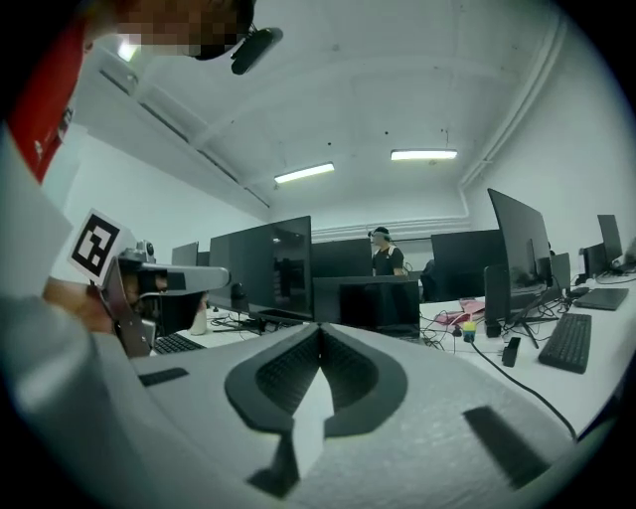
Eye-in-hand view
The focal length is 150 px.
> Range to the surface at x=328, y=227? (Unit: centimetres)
371.9 cm
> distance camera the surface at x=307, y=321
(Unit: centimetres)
46.0 cm
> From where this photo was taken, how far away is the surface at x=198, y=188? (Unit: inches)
91.9 in
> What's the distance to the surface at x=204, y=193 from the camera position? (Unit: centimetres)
247.1 cm
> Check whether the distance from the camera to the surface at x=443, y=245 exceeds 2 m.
No
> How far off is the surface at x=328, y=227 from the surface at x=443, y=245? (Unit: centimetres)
310.0 cm
